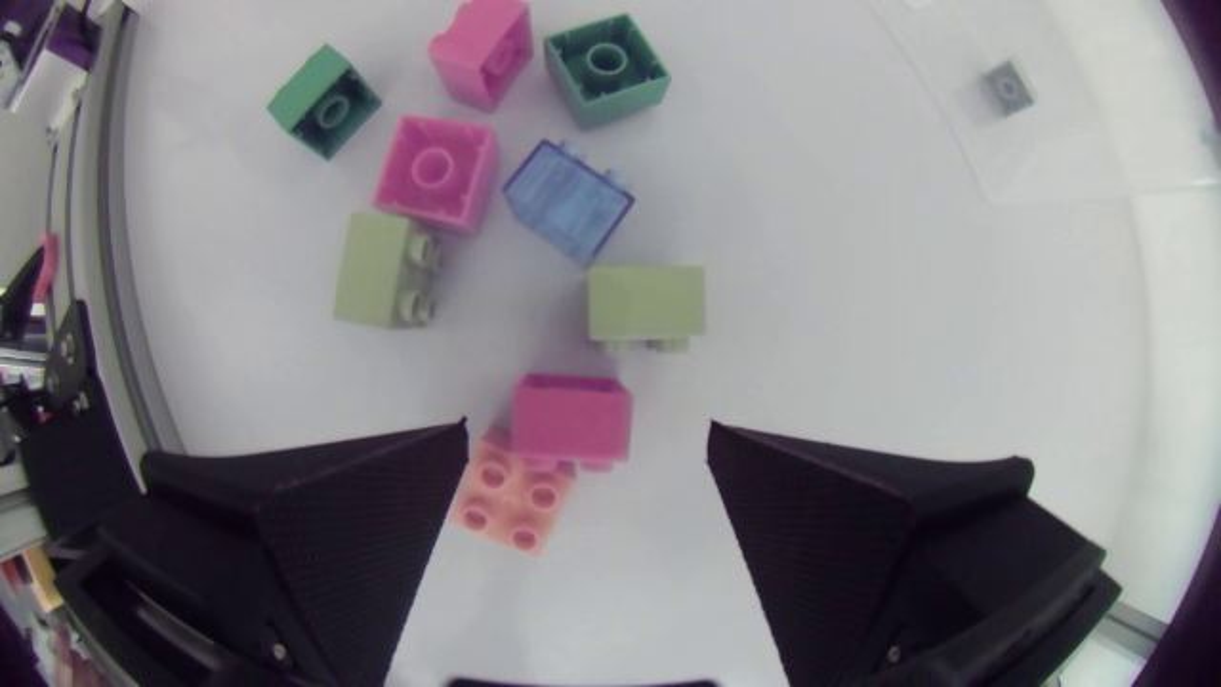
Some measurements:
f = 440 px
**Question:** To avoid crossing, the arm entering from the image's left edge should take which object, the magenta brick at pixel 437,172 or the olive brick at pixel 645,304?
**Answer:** The magenta brick

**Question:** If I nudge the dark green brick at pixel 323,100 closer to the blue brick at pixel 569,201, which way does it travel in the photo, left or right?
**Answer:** Right

